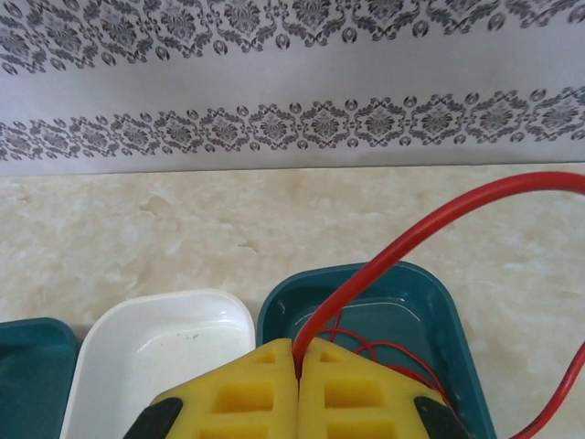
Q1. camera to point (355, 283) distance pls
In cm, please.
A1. 7.4

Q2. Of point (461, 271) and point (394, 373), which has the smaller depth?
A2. point (394, 373)

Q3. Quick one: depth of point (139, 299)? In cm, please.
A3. 33.9

